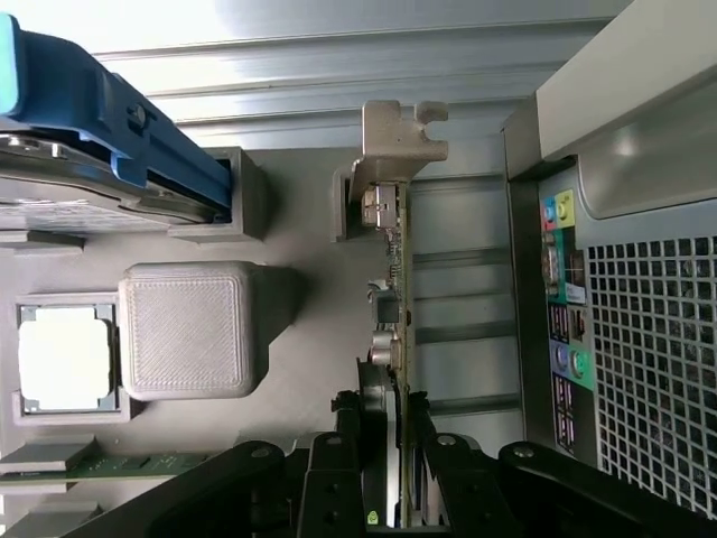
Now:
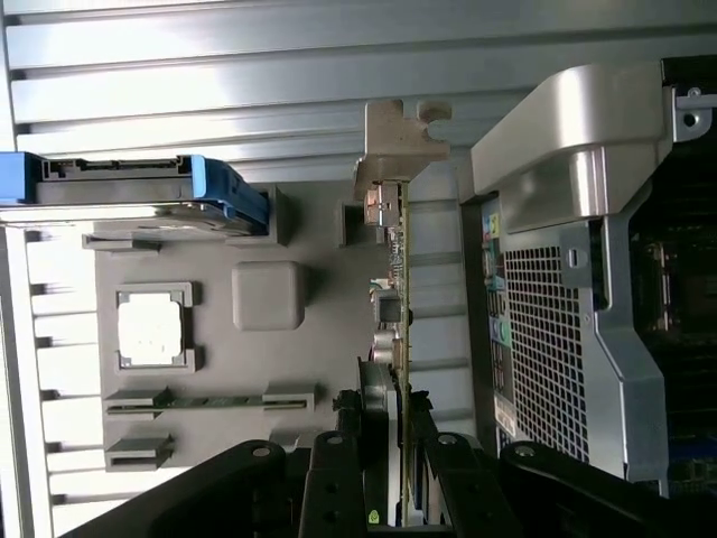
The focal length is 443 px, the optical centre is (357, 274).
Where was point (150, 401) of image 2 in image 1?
[62, 465]
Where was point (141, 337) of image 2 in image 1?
[53, 371]
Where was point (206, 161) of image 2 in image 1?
[21, 34]
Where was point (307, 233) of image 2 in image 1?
[291, 222]
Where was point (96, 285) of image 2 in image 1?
out of view
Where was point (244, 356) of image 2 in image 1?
[203, 395]
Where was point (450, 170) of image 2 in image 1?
[492, 135]
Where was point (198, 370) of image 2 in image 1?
[136, 416]
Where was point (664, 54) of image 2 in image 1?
out of view
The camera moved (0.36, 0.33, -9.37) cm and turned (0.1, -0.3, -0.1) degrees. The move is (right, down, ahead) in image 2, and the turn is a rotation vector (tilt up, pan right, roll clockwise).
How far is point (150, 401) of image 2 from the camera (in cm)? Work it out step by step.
In image 1: (62, 465)
Lens distortion: small
Without the rotation = (62, 465) rotated by (-0.1, 0.3, 0.1) degrees = (65, 465)
Disparity in x = 65 - 150 = -85 px
Pixels from centre = 65 - 357 = -292 px
Depth = (focal length · move right - pixels from centre · move ahead) / disparity = (443 · 0.36 - (-292) · (-9.37)) / (-85) = (159.48 - 2736.04) / (-85) = -2576.56 / (-85) = 30.3 cm
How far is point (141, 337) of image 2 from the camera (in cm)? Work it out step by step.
In image 1: (53, 371)
Lens distortion: small
Without the rotation = (53, 371) rotated by (-0.1, 0.3, 0.1) degrees = (56, 371)
Disparity in x = 56 - 141 = -85 px
Pixels from centre = 56 - 357 = -301 px
Depth = (focal length · move right - pixels from centre · move ahead) / disparity = (443 · 0.36 - (-301) · (-9.37)) / (-85) = (159.48 - 2820.37) / (-85) = -2660.89 / (-85) = 31.3 cm
